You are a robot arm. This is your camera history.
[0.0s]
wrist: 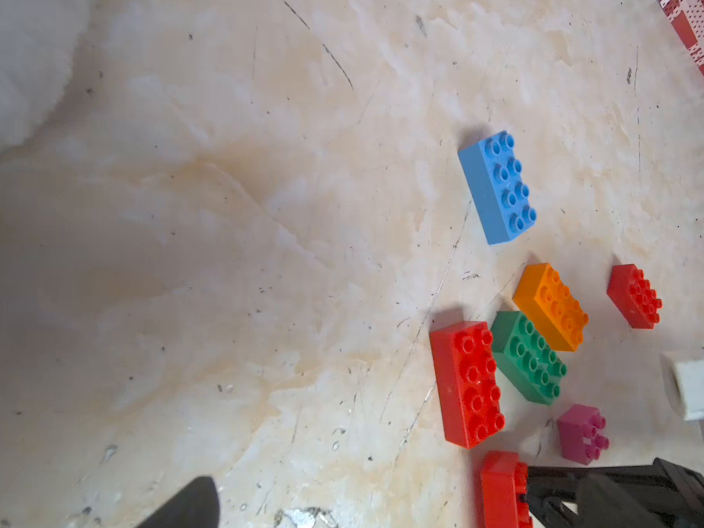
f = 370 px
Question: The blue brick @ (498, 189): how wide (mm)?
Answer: 35 mm

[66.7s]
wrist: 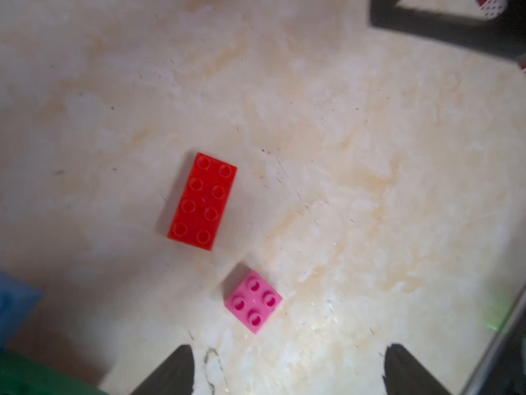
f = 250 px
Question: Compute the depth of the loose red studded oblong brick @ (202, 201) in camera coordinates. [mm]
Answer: 186 mm

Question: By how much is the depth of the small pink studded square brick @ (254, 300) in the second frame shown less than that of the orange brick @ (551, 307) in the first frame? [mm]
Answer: 83 mm

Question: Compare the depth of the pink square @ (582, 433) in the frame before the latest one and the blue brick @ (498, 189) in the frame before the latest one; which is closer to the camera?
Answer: The blue brick

